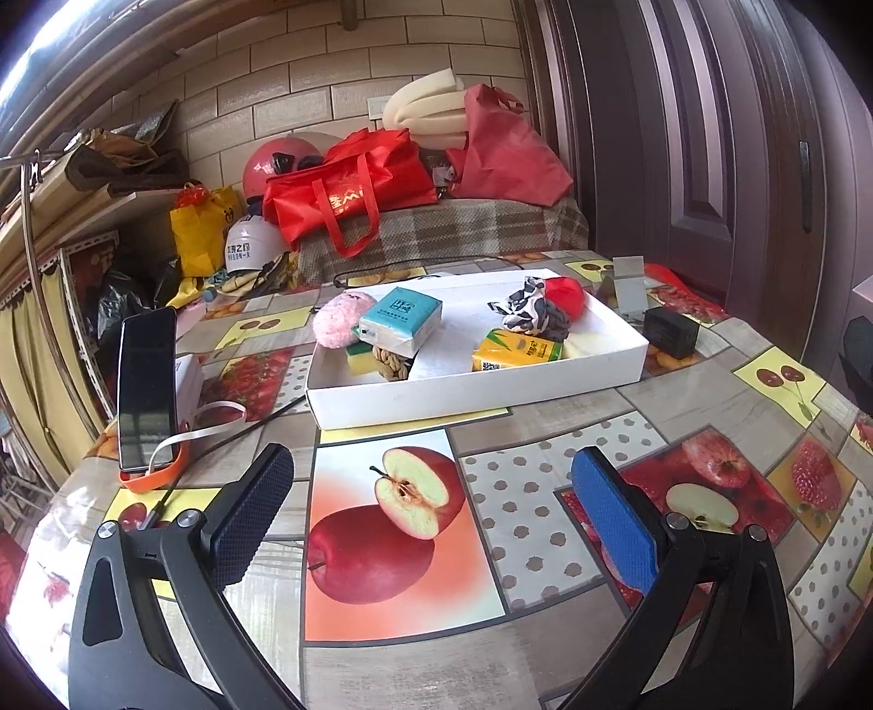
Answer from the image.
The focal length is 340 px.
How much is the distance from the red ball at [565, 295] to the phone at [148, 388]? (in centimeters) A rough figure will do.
Close to 45 cm.
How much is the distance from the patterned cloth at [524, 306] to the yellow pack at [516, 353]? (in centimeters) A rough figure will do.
Close to 5 cm.
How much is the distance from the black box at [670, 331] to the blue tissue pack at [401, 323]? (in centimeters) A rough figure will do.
Close to 29 cm.
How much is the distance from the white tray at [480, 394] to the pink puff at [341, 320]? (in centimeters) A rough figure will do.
Close to 14 cm.
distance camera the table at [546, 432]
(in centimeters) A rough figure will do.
Roughly 24 cm.
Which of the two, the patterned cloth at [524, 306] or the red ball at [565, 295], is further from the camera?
That's the red ball.
